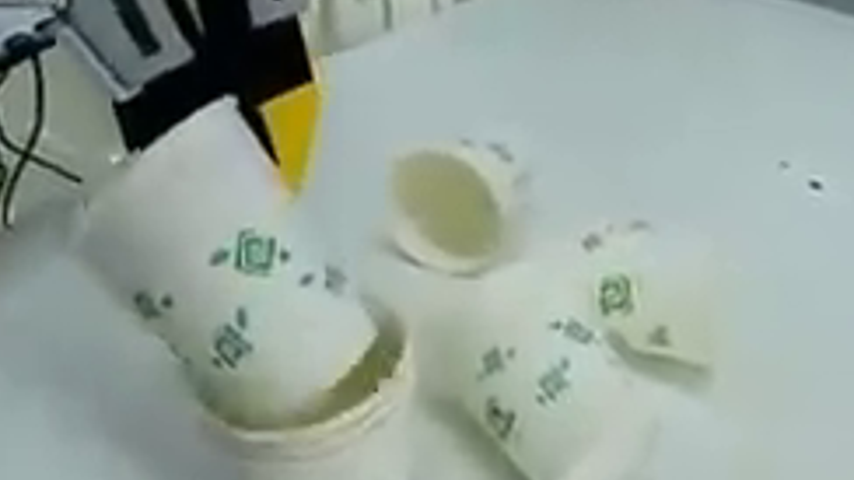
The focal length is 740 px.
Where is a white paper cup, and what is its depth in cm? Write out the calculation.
Position in the image: (456, 194)
Edges: (393, 206), (523, 206)
Size in pixels = 523 - 393 = 130 px
Physical size ≈ 7.5 cm
Depth = focal length * physical size / size in pixels = 740 * 7.5 / 130 = 42.7 cm
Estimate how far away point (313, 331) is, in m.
0.214
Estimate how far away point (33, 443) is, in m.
0.360
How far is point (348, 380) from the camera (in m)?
0.225
